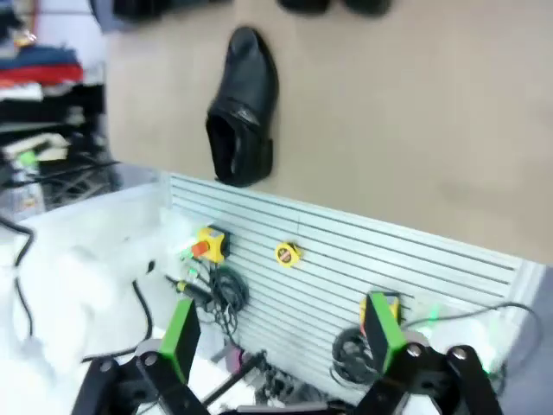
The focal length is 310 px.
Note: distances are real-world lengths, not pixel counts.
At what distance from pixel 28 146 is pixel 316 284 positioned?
160.4cm

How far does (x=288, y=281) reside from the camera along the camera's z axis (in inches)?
30.97

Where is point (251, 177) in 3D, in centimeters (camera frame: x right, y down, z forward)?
(-3.9, -5.6, 50.1)

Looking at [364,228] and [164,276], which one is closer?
[364,228]

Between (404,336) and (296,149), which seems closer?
(404,336)

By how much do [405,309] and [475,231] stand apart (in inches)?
11.51

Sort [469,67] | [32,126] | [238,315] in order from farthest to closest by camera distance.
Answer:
[32,126] → [238,315] → [469,67]

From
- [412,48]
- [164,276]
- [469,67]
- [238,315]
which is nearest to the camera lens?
[469,67]

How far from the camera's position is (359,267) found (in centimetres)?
65.3

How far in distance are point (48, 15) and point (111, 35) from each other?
4.900m

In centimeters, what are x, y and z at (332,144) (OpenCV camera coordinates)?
(8.6, -10.4, 46.6)

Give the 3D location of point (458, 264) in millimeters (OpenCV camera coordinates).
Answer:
(347, 97, 520)

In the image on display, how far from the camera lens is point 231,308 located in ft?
2.974

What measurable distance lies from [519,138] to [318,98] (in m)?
0.299

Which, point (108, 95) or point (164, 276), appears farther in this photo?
point (164, 276)

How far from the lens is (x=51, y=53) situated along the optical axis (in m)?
1.157

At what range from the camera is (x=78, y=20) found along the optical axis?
2.695 m

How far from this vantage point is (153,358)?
3.51 inches

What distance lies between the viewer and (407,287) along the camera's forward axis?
0.596 meters

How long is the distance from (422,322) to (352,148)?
38.3 cm

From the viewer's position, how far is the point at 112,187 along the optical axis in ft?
9.641

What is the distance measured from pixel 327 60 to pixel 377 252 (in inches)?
15.23

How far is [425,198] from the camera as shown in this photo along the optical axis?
40.5 cm
